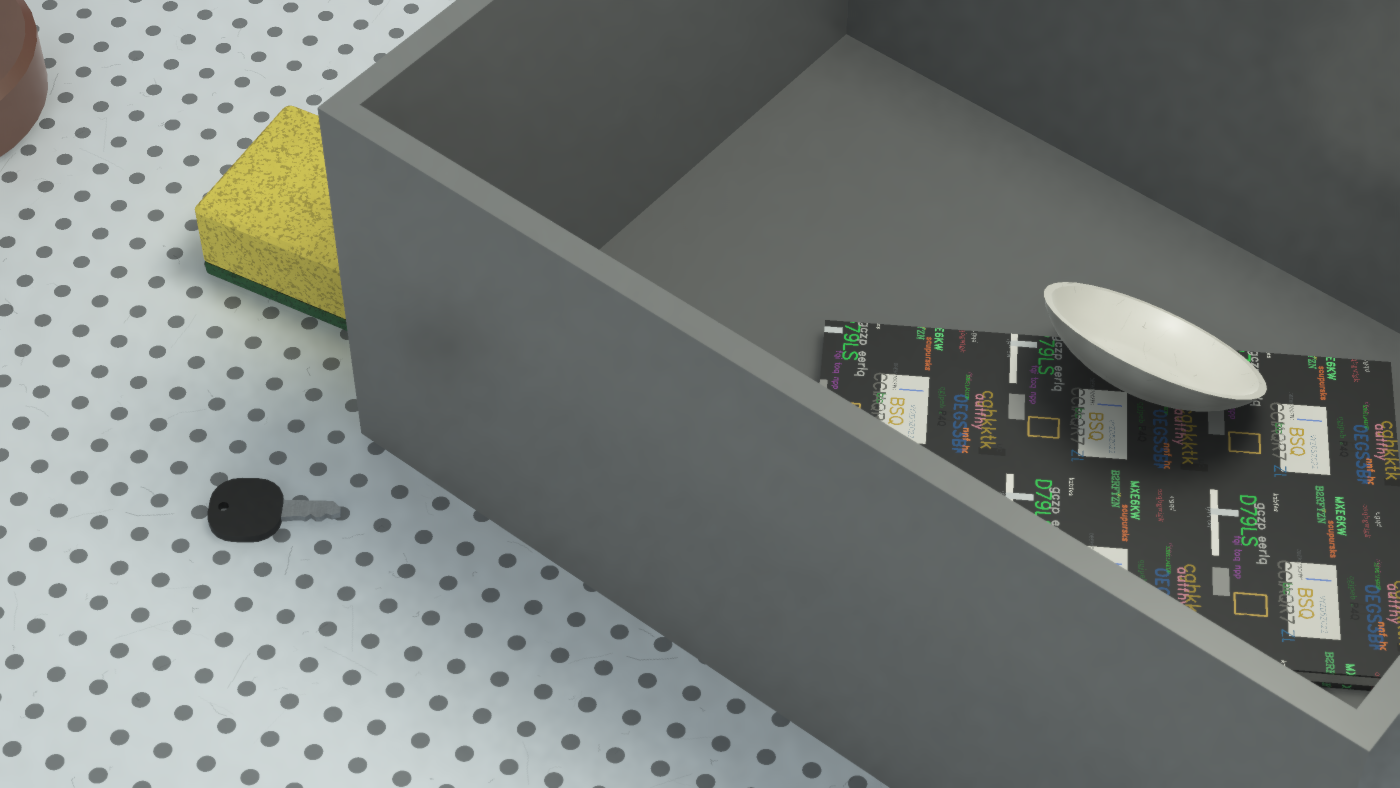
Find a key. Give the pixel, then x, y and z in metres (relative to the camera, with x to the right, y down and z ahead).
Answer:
[259,510], at (-0.162, 0.043, 1.040)

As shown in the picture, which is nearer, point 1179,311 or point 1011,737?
point 1011,737

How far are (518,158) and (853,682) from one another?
0.784 ft

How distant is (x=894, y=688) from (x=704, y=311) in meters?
0.230

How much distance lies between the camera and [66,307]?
111.0cm

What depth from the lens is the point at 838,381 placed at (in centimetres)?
107.1

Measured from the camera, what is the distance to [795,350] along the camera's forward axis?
1.093 metres

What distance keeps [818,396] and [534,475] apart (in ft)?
0.559

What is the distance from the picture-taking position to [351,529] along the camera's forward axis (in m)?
1.040

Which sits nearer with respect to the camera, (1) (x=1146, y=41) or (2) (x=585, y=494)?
(2) (x=585, y=494)

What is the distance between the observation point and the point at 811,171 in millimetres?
1156

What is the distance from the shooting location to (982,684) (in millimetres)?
888

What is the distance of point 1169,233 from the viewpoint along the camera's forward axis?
1.135 m

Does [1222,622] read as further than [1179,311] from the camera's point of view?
No

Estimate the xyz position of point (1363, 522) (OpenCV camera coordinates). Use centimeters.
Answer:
(24.1, 4.7, 102.9)

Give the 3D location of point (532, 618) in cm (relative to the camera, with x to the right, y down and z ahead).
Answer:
(-6.0, 8.0, 101.4)

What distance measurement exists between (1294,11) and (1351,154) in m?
0.062

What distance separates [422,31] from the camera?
964 millimetres
